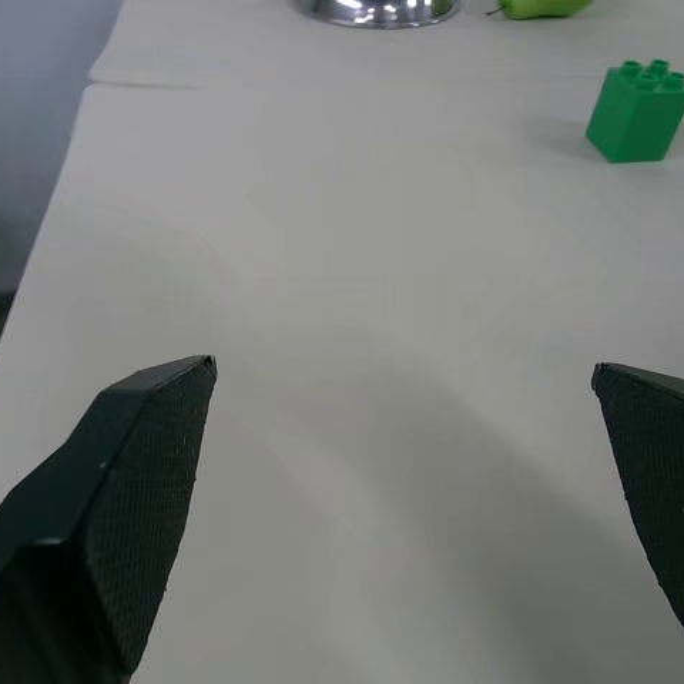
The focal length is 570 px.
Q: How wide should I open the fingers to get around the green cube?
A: about 0.041 m
